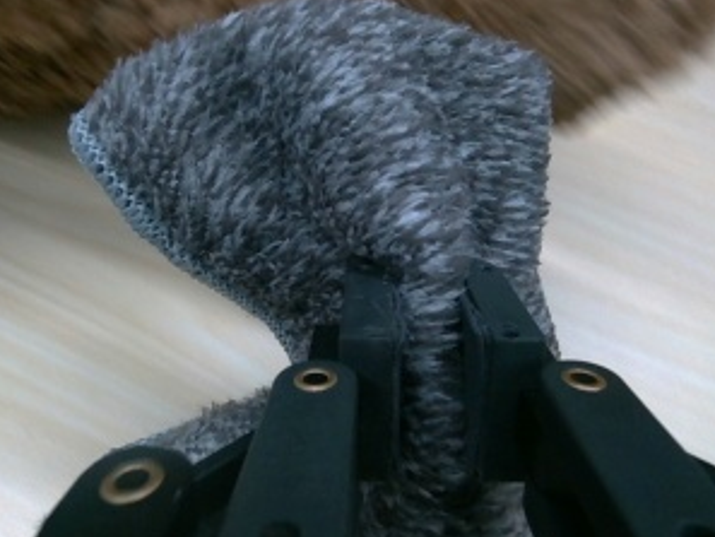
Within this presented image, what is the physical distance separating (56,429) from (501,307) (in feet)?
0.533

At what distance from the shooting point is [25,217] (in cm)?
21.5

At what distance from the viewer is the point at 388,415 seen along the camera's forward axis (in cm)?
7.3

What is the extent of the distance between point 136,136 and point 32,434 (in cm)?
13.2

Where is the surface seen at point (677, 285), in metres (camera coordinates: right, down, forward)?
(0.142, 0.008, 0.228)

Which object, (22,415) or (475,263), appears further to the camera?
(22,415)

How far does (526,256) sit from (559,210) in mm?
164

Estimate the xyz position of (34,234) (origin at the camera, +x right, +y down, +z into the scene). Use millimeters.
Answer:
(-129, -13, 211)

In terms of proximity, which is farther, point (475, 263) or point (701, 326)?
point (701, 326)

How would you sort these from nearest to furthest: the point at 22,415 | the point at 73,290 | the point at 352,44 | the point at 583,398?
the point at 583,398, the point at 352,44, the point at 22,415, the point at 73,290

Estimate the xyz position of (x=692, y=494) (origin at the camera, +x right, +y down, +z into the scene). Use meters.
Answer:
(0.032, 0.022, 0.049)

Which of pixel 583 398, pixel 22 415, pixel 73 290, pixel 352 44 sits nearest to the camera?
pixel 583 398

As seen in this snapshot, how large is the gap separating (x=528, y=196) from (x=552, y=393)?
4.0cm

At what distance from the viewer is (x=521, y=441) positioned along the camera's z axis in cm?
7.4

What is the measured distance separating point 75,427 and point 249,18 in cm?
15.0

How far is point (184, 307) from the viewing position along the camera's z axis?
0.660 feet

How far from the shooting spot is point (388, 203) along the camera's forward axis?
8.1 cm

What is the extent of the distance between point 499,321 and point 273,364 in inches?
5.19

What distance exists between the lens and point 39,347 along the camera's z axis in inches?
7.42

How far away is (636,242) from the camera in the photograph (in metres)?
0.238

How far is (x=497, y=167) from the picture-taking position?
0.295 ft

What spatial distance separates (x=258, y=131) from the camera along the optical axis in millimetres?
87

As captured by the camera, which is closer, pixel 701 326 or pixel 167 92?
pixel 167 92
